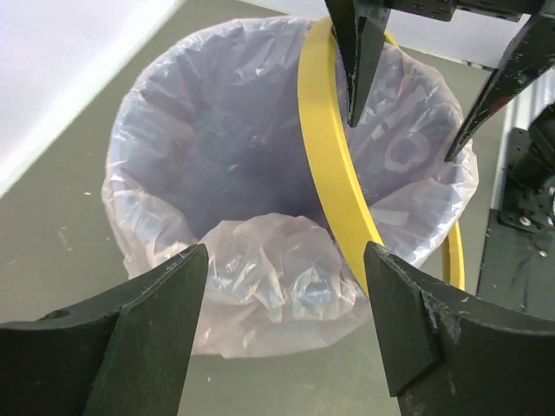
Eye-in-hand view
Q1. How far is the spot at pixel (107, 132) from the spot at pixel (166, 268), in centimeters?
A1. 55.4 cm

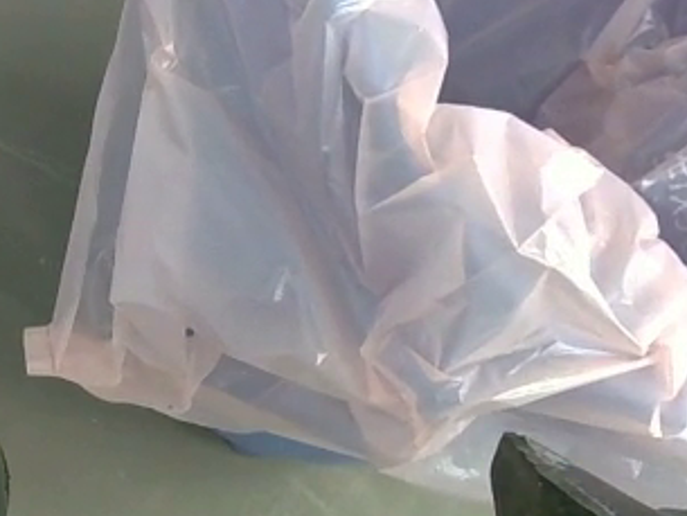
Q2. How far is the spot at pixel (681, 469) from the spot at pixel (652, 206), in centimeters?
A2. 12.9 cm

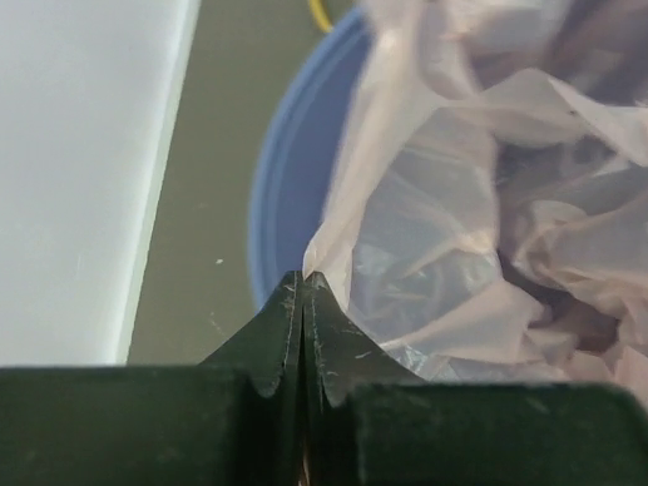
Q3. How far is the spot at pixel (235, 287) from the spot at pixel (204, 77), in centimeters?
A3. 27.8 cm

